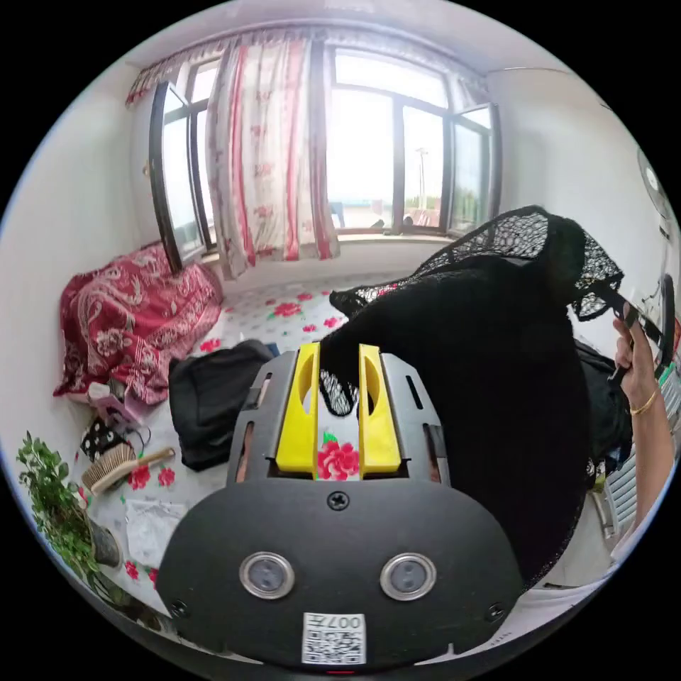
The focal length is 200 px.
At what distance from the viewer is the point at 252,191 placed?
120.3cm

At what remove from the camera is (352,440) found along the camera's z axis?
2.236 ft

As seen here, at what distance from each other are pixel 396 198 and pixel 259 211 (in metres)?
1.348

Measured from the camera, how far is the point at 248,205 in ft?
4.126

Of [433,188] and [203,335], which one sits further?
[433,188]

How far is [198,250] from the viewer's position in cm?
134.5

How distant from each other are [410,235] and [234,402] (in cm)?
209.8

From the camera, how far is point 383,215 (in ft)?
5.799

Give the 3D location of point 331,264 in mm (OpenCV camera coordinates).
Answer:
(-113, -757, 1752)

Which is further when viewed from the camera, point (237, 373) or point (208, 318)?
point (208, 318)

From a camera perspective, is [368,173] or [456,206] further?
[456,206]

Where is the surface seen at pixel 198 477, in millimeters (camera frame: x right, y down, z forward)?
(-520, 467, 503)

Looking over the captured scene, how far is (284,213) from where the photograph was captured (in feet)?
4.504

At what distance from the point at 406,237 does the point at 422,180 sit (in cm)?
76.2

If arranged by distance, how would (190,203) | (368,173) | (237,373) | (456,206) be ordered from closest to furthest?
(237,373), (190,203), (368,173), (456,206)

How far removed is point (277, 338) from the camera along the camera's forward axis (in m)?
1.164

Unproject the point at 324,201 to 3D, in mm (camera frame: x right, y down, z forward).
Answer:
(-151, -1124, 1315)

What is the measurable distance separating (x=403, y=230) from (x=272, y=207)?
133.2 cm

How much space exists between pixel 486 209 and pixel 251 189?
2173 mm

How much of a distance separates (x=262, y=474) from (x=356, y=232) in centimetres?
206.0

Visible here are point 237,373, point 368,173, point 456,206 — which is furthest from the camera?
point 456,206

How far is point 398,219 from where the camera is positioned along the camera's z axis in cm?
180.6

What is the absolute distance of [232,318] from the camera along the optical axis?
137.8 centimetres
